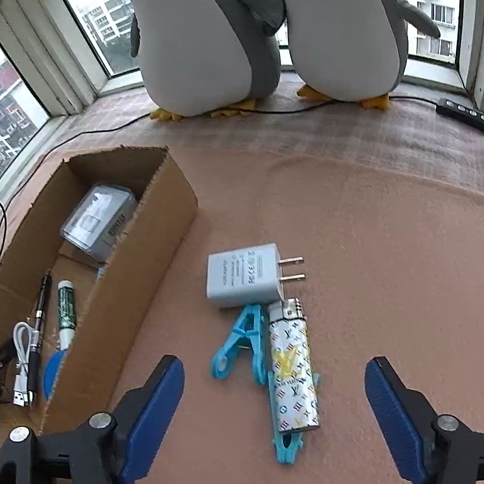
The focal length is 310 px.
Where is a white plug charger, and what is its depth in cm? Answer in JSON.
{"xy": [244, 275], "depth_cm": 19.3}
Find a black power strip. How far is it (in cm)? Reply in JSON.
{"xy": [466, 115], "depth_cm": 24.4}
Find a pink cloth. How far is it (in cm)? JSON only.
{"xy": [444, 282], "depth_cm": 18.6}
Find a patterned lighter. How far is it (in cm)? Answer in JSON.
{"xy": [291, 372], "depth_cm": 16.5}
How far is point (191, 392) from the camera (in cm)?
18.9
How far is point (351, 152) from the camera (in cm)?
25.8
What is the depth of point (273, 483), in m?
0.15
